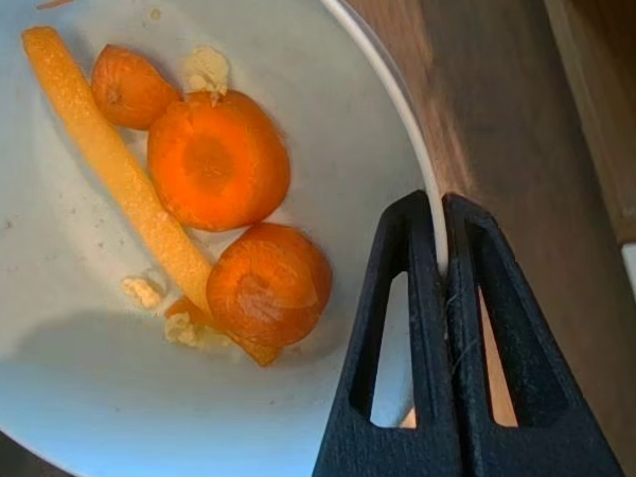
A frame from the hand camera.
Find the depth of the bowl at pixel (20, 205). I need it in cm. Just the number.
17.6

Find the depth of the scraps at pixel (199, 194). I need it in cm. Just the number.
16.7

Find the depth of the spot at (260, 124). I need it in cm. Just the number.
16.4

Find the depth of the spot at (348, 209). I need it in cm. Just the number.
16.5

